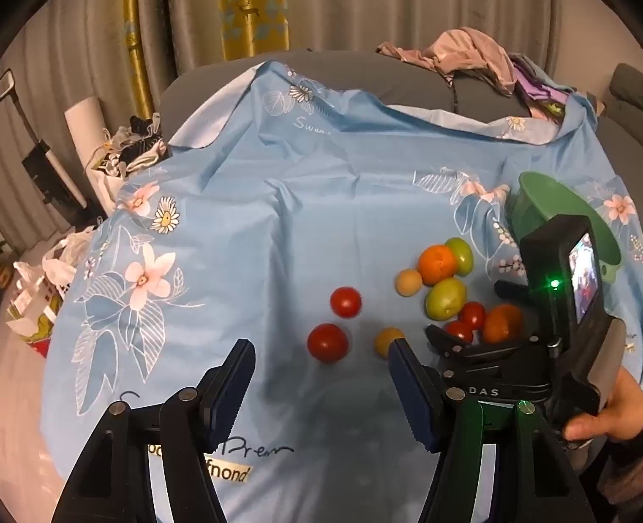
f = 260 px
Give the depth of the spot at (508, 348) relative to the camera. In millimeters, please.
135 mm
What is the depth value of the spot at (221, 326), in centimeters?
22.0 cm
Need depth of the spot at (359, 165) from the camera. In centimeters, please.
39.4 cm
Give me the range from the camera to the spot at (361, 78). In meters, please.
0.502 m
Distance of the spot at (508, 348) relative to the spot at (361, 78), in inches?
24.2 in
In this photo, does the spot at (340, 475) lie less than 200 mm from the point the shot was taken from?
yes
